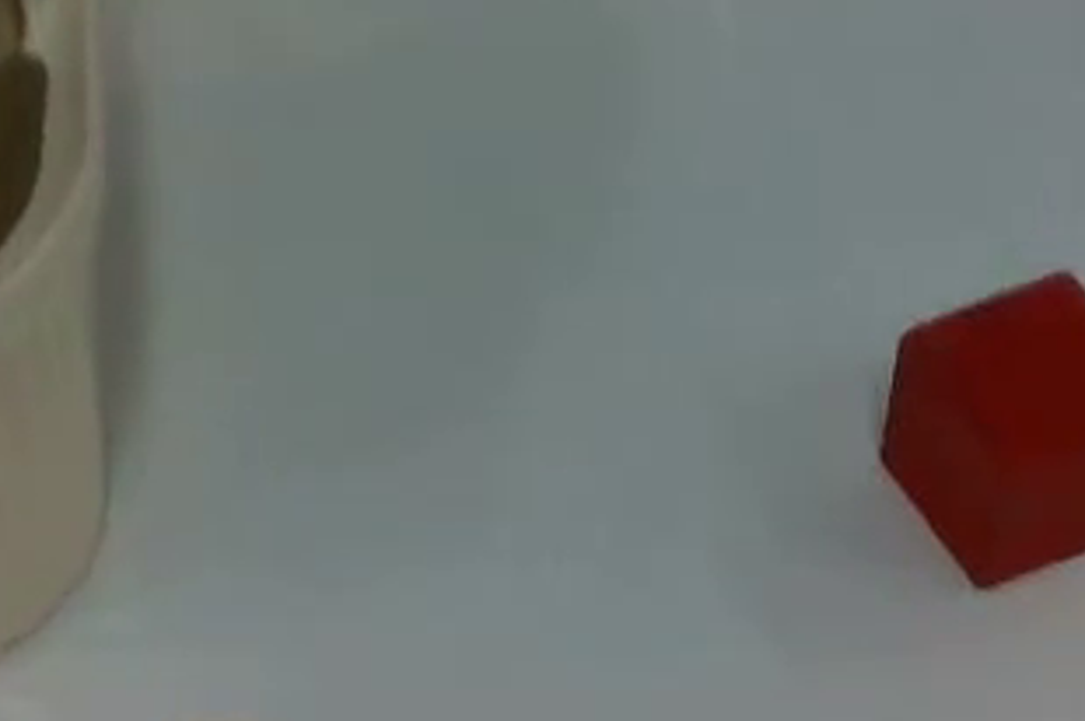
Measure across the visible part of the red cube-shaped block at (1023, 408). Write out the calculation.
Actual size ≈ 6.9 cm
Edges: (982, 301), (1079, 552)
Size in pixels = √((1079 - 982)² + (552 - 301)²) = 269 px
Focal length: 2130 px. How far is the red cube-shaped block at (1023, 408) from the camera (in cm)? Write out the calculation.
Distance from the camera = focal length × actual size / size in pixels = 2130 × 6.9 / 269 = 54.6 cm
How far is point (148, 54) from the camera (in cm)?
72.0
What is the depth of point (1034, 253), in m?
0.63
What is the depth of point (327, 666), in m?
0.55
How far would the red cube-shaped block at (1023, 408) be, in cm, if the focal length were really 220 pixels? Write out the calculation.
Distance from the camera = focal length × actual size / size in pixels = 220 × 6.9 / 269 = 5.6 cm
